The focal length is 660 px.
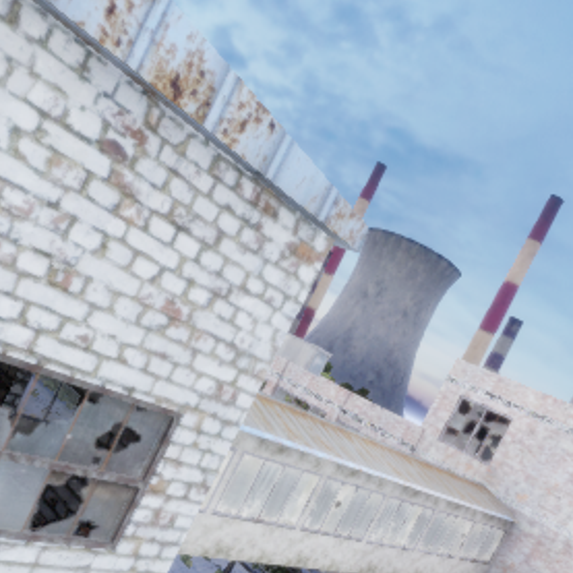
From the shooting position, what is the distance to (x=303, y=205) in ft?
28.9

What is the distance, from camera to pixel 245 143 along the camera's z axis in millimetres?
7949

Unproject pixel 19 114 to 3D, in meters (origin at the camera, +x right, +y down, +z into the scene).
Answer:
(-2.49, -1.52, 6.50)

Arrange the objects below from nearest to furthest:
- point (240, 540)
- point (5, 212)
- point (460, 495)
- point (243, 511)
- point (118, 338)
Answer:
point (5, 212) < point (118, 338) < point (240, 540) < point (243, 511) < point (460, 495)

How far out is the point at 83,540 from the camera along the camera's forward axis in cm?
817

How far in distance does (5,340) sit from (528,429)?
77.1 ft

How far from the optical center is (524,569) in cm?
2379

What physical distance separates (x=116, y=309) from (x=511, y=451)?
73.3ft

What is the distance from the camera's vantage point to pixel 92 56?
6.85m

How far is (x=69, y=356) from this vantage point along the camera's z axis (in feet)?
24.2

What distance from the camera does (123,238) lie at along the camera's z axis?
24.6 feet

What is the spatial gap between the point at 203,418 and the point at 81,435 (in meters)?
3.46

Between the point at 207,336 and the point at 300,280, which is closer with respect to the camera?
the point at 207,336

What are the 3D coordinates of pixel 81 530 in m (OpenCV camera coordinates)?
(-3.29, 3.94, 10.00)

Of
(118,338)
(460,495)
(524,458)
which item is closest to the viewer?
(118,338)

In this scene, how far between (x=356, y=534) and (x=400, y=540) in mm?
3645

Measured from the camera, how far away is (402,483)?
1774 cm

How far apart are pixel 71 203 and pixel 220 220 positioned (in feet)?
6.32

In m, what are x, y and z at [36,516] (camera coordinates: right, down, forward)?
(-4.44, 4.08, 11.06)

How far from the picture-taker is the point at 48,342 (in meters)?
7.18

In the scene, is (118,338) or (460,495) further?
(460,495)

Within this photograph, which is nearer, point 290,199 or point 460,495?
point 290,199

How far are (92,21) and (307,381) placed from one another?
28.4 m
